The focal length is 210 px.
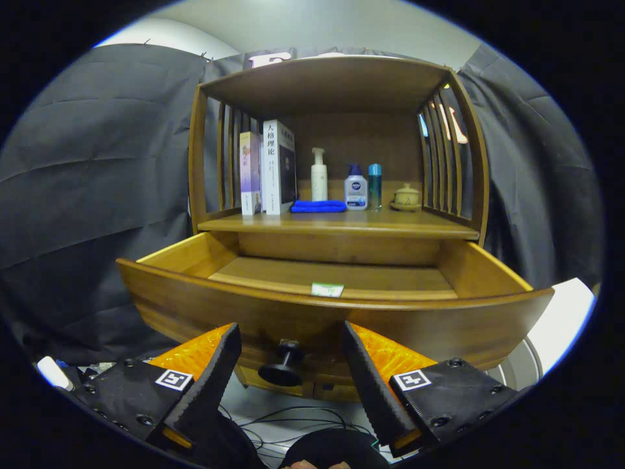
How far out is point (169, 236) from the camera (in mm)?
797

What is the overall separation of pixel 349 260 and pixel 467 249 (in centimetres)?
24.5

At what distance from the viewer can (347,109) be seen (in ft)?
1.818

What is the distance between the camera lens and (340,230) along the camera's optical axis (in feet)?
1.086

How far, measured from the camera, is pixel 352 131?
1.957 ft

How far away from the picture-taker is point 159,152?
2.395 ft

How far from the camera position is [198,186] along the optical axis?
38.7 cm

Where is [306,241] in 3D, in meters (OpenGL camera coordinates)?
(-0.013, -0.017, -0.451)

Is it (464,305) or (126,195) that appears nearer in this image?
(464,305)

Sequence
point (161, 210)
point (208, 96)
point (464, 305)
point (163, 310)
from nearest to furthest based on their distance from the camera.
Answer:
point (464, 305) < point (163, 310) < point (208, 96) < point (161, 210)

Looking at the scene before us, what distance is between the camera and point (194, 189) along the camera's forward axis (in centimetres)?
37.5

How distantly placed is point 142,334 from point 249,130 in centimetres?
108.7

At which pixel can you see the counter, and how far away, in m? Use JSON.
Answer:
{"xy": [343, 225], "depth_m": 0.350}

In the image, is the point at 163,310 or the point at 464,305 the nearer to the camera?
the point at 464,305

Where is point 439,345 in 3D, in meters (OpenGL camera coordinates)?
(0.107, -0.102, -0.129)

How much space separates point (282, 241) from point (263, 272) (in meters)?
0.093

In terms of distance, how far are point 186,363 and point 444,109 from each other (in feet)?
1.966

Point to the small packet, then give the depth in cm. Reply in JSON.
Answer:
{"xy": [327, 290], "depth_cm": 33.8}

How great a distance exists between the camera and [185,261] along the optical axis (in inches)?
12.95
